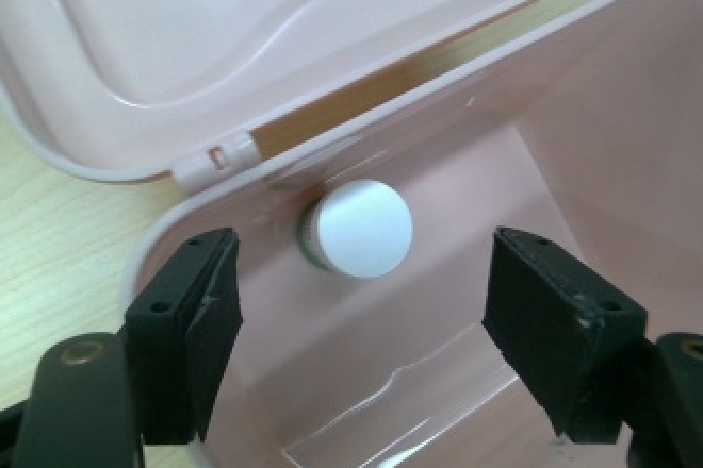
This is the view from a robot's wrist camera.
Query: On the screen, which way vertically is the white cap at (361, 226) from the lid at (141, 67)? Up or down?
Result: down
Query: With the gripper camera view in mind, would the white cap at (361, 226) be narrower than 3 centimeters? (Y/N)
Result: N
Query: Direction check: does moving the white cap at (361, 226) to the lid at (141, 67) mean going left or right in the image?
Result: left
